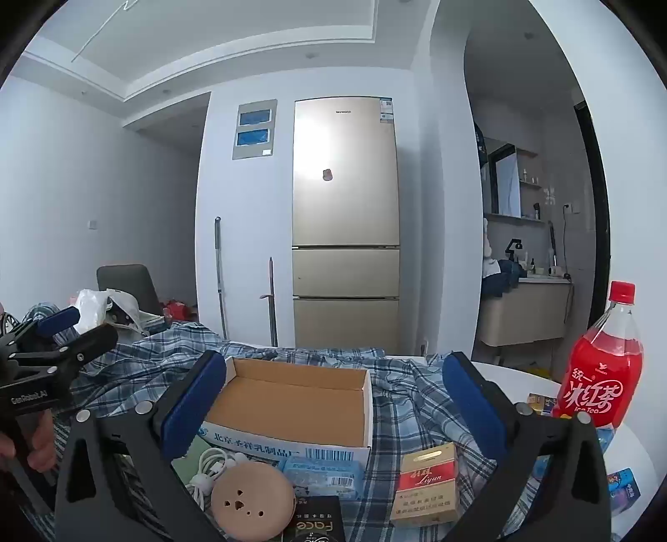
- closer to camera: the spot at pixel (259,292) or the spot at pixel (372,261)?
A. the spot at pixel (372,261) B. the spot at pixel (259,292)
- A
- closer to camera: the spot at pixel (355,357) or the spot at pixel (367,183)?
A. the spot at pixel (367,183) B. the spot at pixel (355,357)
- B
- closer to camera: the spot at pixel (134,320) or the spot at pixel (298,294)?
A. the spot at pixel (134,320) B. the spot at pixel (298,294)
- A
- Now find how far the spot at pixel (445,344) is from the spot at pixel (355,357).
A. 9.9 ft B. 6.9 ft C. 4.8 ft D. 3.3 ft
- D
